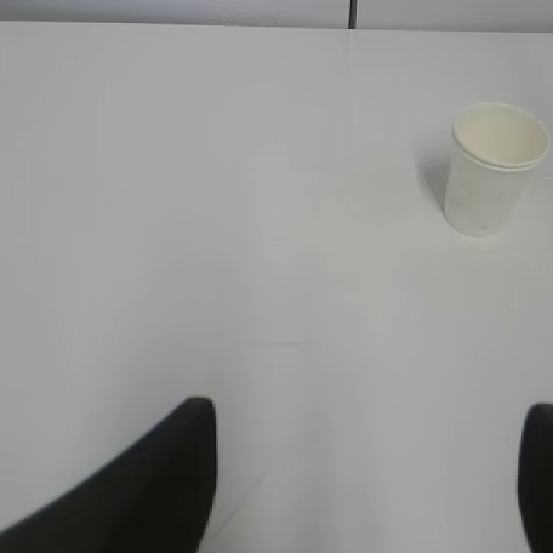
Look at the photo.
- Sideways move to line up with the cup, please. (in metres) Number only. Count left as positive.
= -0.101
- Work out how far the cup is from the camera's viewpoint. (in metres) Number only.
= 0.463
